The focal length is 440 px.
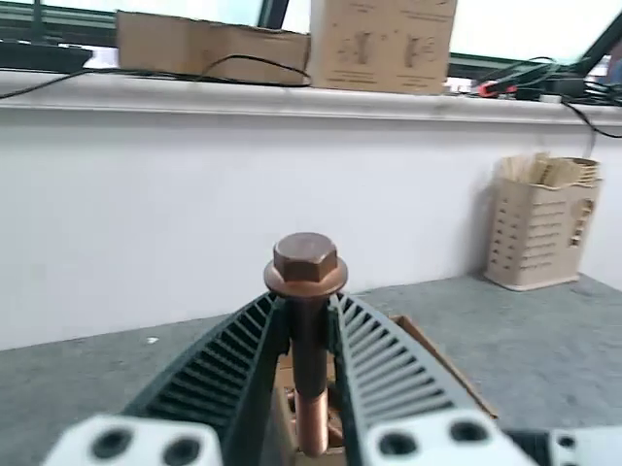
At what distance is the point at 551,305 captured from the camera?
2.205 feet

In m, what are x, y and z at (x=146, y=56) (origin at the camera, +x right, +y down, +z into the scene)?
(-0.171, -0.182, 0.457)

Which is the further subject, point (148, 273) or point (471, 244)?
point (471, 244)

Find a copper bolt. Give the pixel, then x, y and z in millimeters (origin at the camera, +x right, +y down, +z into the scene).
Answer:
(308, 339), at (-1, 32, 133)

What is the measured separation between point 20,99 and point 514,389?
0.564m

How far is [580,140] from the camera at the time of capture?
0.793m

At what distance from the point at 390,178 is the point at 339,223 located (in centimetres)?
10.1

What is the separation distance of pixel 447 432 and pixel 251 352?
4.9 centimetres

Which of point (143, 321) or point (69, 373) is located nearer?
point (69, 373)

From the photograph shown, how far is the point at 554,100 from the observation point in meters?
0.737

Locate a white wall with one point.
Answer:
(147, 214)

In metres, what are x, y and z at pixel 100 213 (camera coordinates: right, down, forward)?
(-0.227, -0.021, 0.476)

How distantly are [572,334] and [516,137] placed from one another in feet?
1.063

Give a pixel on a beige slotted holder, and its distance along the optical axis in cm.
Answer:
(538,224), 71.2 cm

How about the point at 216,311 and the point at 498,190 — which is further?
the point at 498,190

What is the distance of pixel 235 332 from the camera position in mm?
115

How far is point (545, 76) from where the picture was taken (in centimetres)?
74.5

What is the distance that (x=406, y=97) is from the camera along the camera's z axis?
1.907ft

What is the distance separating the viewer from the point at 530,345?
551 millimetres

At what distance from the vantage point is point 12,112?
42.2 cm
